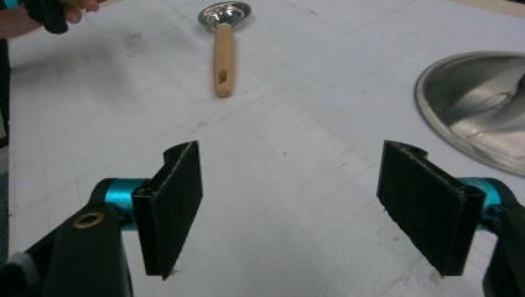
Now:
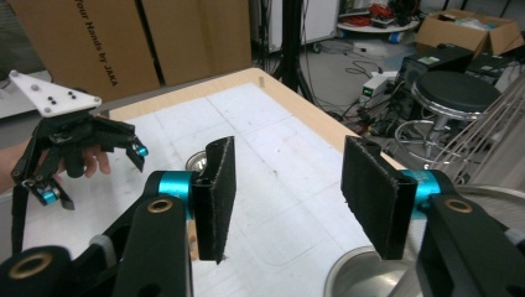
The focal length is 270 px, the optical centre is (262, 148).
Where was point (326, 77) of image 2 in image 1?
out of view
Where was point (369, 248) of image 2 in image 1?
[464, 54]
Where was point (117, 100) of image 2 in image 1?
hidden
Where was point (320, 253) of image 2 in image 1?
[396, 69]
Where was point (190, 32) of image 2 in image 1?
out of view
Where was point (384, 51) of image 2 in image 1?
out of view
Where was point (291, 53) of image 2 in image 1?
out of view
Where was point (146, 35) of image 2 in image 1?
out of view
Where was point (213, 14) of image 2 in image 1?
out of view
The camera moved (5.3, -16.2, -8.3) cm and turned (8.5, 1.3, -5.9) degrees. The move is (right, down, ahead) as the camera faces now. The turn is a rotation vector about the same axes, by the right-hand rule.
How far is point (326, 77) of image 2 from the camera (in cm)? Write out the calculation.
Same point in image 1: out of view, so can't triangulate
Depth by eye ≈ 217.2 cm
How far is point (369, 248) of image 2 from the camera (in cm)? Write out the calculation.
Same point in image 1: (464, 54)
Lens distortion: small
Without the rotation = (464, 54) rotated by (-8.5, -1.3, 5.9) degrees = (454, 118)
Shift in y = 118 - 248 = -130 px
Pixels from centre = 118 - 148 = -30 px
Depth = (focal length · move down - pixels from centre · move ahead) / shift = (270 · (-16.2) - (-30) · (-8.3)) / (-130) = (-4374 - 249) / (-130) = -4623 / (-130) = 35.6 cm
